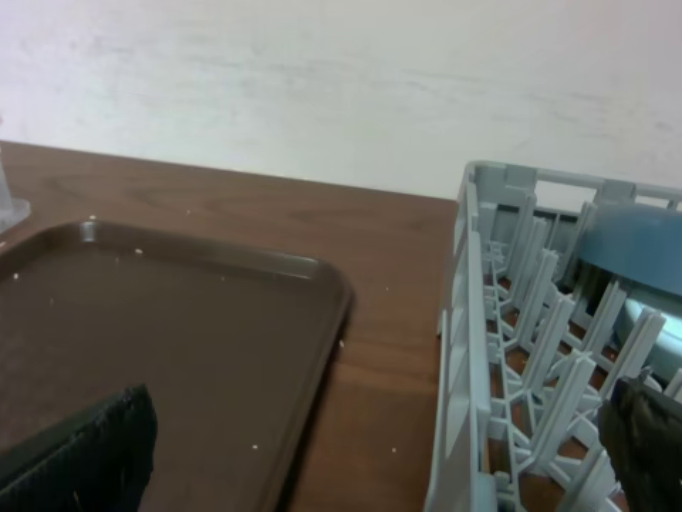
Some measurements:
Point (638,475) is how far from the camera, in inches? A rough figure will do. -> 3 in
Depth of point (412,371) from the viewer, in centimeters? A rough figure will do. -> 34 cm
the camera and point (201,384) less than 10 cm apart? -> no
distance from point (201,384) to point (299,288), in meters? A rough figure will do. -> 0.13 m
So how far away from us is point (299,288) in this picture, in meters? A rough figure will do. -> 0.42 m
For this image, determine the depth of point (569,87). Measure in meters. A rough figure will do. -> 0.51 m
